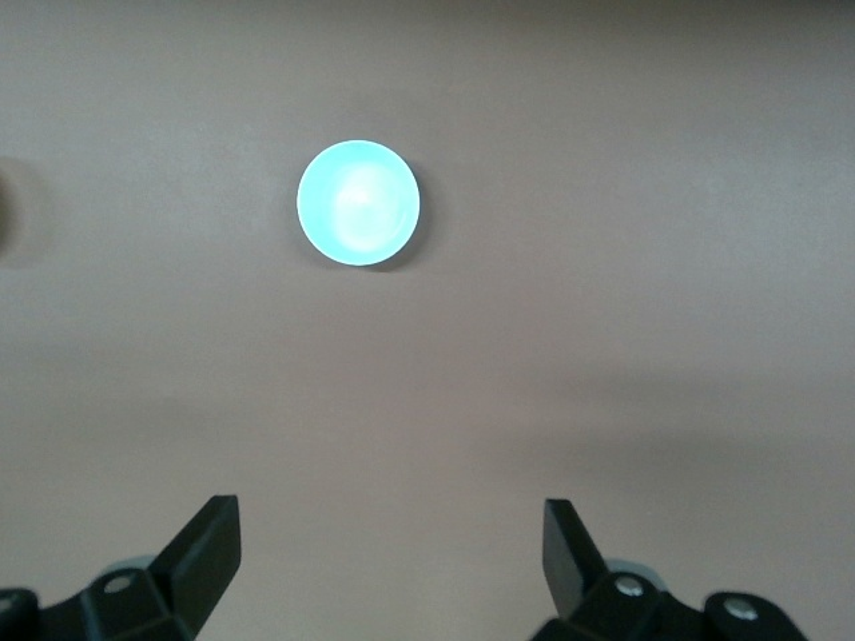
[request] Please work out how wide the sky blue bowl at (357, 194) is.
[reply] The sky blue bowl at (357, 194): about 122 millimeters.
